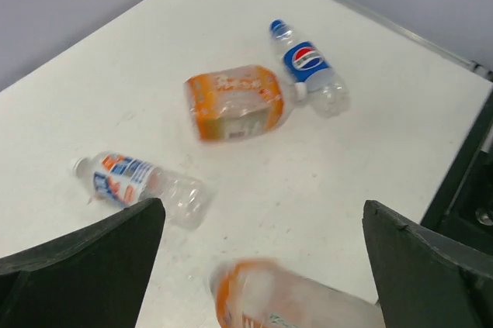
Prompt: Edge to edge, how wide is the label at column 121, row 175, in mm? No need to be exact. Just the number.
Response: 73

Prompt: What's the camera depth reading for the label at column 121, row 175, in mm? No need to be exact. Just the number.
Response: 451

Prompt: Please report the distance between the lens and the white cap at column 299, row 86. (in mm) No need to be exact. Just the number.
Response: 577

